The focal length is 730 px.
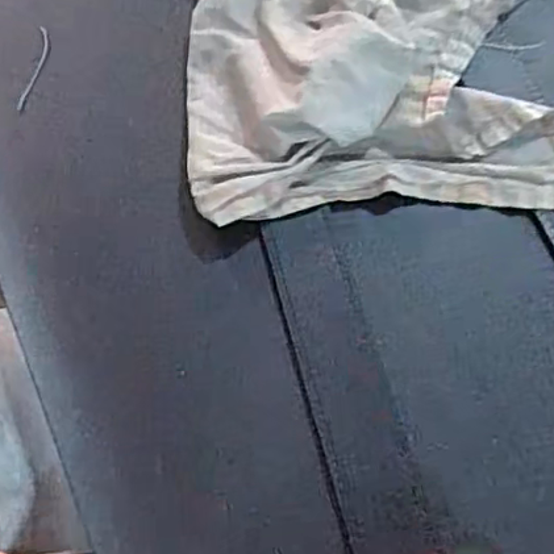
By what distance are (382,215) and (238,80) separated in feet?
0.31

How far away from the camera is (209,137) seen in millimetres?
343

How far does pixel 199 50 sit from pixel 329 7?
6.8cm

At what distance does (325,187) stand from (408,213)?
0.04m

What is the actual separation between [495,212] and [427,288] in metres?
0.05

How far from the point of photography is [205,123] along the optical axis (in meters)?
0.35

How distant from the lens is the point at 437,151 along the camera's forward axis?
0.34 meters

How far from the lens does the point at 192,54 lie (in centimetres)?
36.3

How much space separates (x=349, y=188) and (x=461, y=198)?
0.05 m

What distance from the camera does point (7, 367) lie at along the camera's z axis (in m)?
0.41

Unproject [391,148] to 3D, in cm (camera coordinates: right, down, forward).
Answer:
(5.4, -6.1, 34.6)

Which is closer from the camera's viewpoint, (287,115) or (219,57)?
(287,115)

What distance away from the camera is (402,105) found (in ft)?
1.15

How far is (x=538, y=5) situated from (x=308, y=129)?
0.15 m

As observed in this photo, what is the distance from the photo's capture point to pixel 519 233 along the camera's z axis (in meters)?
0.34

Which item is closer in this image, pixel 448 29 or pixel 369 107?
pixel 369 107

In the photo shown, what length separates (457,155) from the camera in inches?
13.48

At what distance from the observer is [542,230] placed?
33.3 cm

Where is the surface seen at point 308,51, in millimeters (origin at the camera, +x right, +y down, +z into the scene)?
(15, -104, 335)

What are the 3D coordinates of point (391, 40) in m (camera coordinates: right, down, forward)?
(0.054, -0.112, 0.342)

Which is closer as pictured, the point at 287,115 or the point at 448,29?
the point at 287,115
